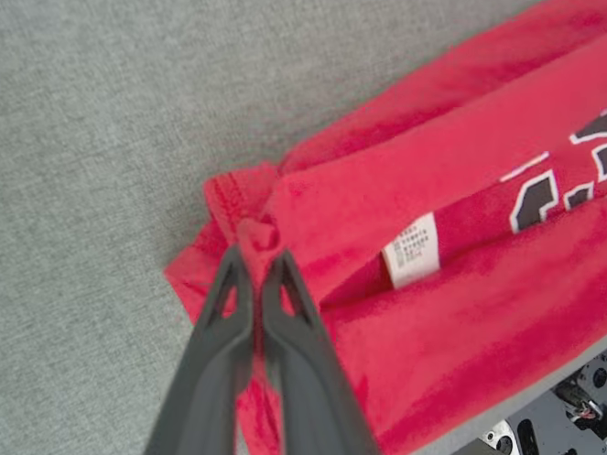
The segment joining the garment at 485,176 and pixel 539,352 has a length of 7.8 centimeters.
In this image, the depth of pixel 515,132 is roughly 16.3 centimeters.
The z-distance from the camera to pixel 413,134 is 14.8 centimeters.
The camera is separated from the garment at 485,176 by 16.5 centimeters.
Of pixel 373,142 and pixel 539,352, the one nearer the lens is pixel 373,142.
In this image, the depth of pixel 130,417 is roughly 14.7 centimeters.
